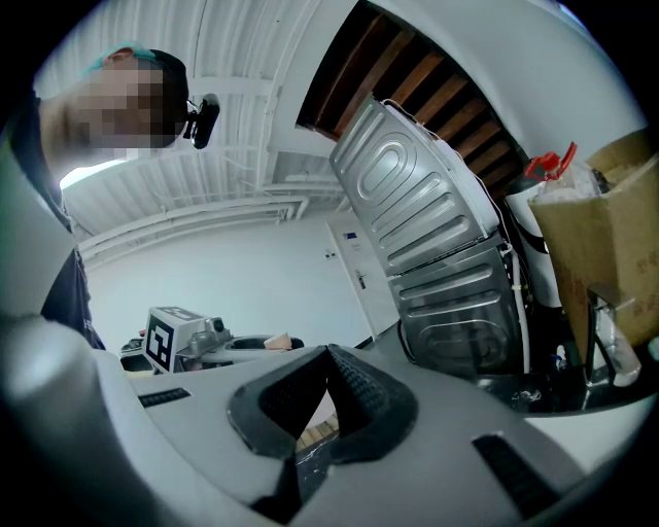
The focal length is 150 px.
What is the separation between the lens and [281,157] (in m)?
1.58

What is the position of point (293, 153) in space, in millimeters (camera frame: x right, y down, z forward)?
(-421, -1331, 1594)

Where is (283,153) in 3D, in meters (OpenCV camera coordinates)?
(-0.530, -1.299, 1.540)

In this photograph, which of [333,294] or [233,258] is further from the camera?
[333,294]

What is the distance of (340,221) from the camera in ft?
8.90

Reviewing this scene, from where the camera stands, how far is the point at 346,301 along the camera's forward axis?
7.350ft

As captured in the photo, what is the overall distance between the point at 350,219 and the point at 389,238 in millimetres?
2285

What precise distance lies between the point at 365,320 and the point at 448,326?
6.013ft

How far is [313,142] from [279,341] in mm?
1793

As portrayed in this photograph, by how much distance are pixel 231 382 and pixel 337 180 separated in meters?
2.31

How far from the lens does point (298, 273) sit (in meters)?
2.08

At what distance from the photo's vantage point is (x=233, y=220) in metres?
1.80

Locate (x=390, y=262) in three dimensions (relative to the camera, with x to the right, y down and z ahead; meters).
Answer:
(0.294, -0.012, 0.715)

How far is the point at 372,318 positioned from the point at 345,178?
6.857 feet

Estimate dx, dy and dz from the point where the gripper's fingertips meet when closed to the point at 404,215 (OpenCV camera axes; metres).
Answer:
(0.320, -0.263, 0.492)

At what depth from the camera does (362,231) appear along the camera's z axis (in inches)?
113.06

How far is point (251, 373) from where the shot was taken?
0.07 meters

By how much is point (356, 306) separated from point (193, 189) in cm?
269.0

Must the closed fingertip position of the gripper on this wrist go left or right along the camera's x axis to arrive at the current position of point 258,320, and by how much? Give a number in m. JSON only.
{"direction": "left", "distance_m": 0.820}

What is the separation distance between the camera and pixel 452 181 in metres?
0.41

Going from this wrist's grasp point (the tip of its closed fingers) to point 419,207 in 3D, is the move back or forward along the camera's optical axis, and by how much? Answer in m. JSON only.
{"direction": "forward", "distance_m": 0.428}

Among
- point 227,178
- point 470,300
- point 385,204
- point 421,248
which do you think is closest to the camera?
point 470,300

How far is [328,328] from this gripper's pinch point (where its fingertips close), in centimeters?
205.3

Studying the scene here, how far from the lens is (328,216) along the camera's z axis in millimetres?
2653

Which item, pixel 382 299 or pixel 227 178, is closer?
pixel 227 178

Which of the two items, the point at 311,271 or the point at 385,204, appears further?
the point at 311,271

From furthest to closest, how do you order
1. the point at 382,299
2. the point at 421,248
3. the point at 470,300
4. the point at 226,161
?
the point at 382,299 → the point at 226,161 → the point at 421,248 → the point at 470,300
